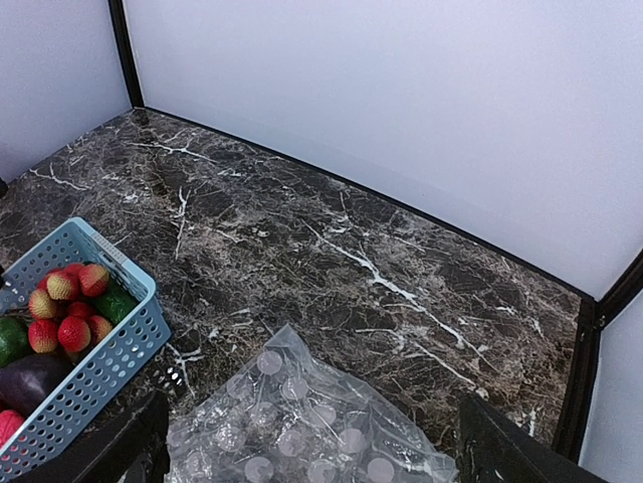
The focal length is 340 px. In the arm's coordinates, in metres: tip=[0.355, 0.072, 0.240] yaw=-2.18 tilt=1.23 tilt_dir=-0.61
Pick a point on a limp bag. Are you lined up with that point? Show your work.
Limp bag: at (291, 418)
Going straight down, the gripper lands: below the picture
Gap right in the picture: about -0.017 m
Gap up in the picture: about 0.064 m
Picture right, in the arm's axes = (cos(yaw), sin(yaw)) = (cos(-2.18), sin(-2.18)) = (-0.572, -0.820)
Picture up, in the arm's axes = (-sin(yaw), cos(yaw)) = (0.820, -0.572)
Move = gap right * picture right + gap up * picture up = -0.017 * (-0.572, -0.820) + 0.064 * (0.820, -0.572) = (0.062, -0.023) m
Goal = tip + move = (0.355, 0.072) + (0.062, -0.023) = (0.417, 0.049) m
Distance to move = sqrt(0.062^2 + (-0.023)^2) = 0.066 m
Lined up (within 0.02 m)? 0.066 >= 0.02, so no
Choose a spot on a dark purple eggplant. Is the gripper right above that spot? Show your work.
Dark purple eggplant: at (30, 377)
Going straight down, the gripper lands: below the picture
Gap right in the picture: about -0.267 m
Gap up in the picture: about 0.043 m
Picture right, in the arm's axes = (cos(yaw), sin(yaw)) = (cos(-2.18), sin(-2.18)) = (-0.572, -0.820)
Picture up, in the arm's axes = (-sin(yaw), cos(yaw)) = (0.820, -0.572)
Move = gap right * picture right + gap up * picture up = -0.267 * (-0.572, -0.820) + 0.043 * (0.820, -0.572) = (0.188, 0.194) m
Goal = tip + move = (0.355, 0.072) + (0.188, 0.194) = (0.543, 0.266) m
Distance to move = sqrt(0.188^2 + 0.194^2) = 0.270 m
Lined up (within 0.02 m)? 0.270 >= 0.02, so no
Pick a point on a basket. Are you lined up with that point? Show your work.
Basket: at (101, 374)
Going straight down, the gripper lands: below the picture
Gap right in the picture: about -0.198 m
Gap up in the picture: about 0.070 m
Picture right, in the arm's axes = (cos(yaw), sin(yaw)) = (cos(-2.18), sin(-2.18)) = (-0.572, -0.820)
Picture up, in the arm's axes = (-sin(yaw), cos(yaw)) = (0.820, -0.572)
Move = gap right * picture right + gap up * picture up = -0.198 * (-0.572, -0.820) + 0.070 * (0.820, -0.572) = (0.171, 0.122) m
Goal = tip + move = (0.355, 0.072) + (0.171, 0.122) = (0.526, 0.194) m
Distance to move = sqrt(0.171^2 + 0.122^2) = 0.210 m
Lined up (within 0.02 m)? 0.210 >= 0.02, so no
